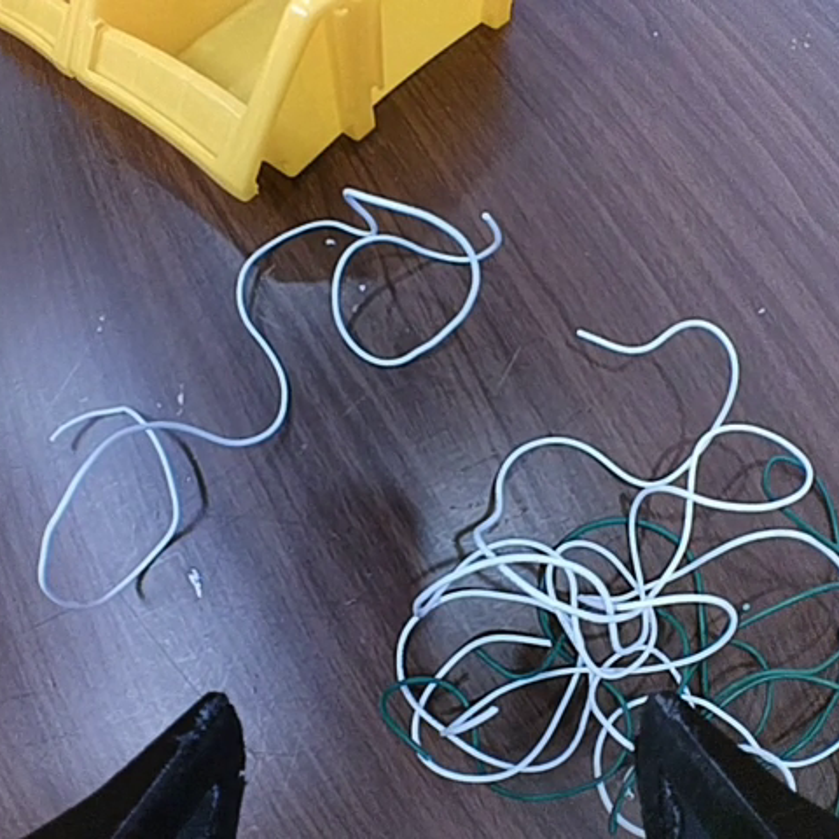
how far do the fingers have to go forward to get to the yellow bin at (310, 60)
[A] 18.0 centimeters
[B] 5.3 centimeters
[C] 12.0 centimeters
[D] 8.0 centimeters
C

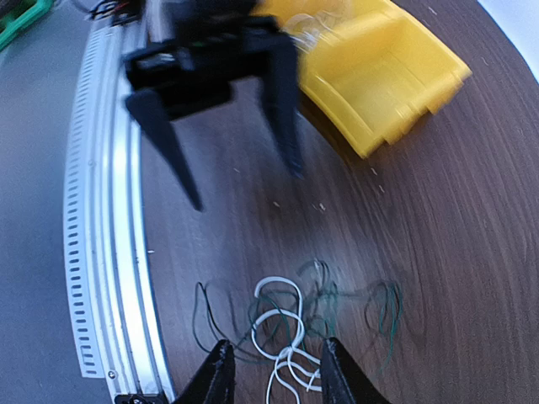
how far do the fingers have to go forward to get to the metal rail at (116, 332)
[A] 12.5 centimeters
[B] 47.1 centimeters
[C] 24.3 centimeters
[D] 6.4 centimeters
A

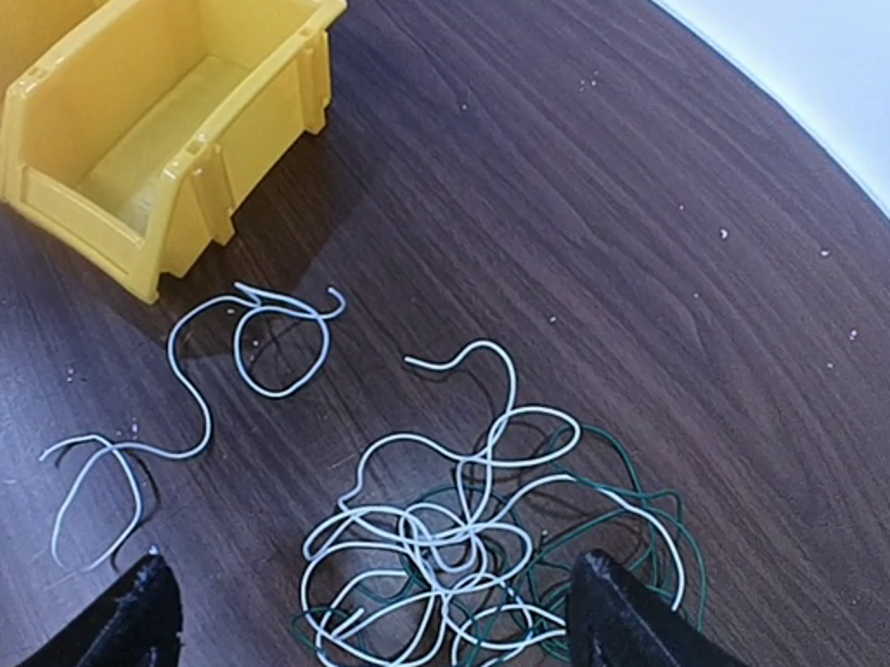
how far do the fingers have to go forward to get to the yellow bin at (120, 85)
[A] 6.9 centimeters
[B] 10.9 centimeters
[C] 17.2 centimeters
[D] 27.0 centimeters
D

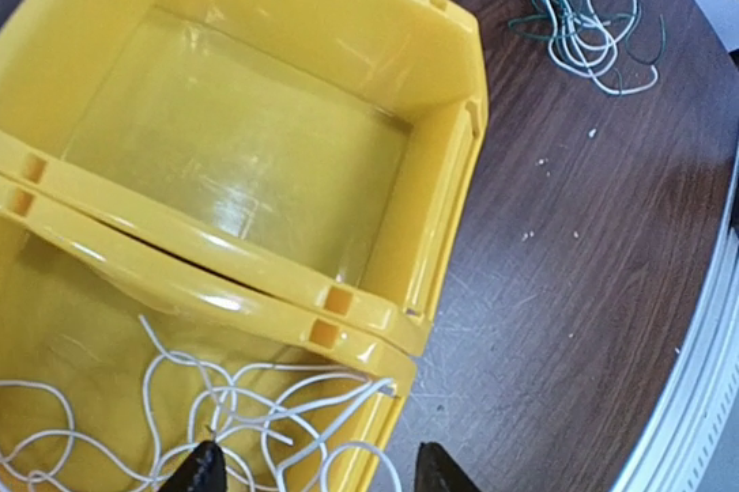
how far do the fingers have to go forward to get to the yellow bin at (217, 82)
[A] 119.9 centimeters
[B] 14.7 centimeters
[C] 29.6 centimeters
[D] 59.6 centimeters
B

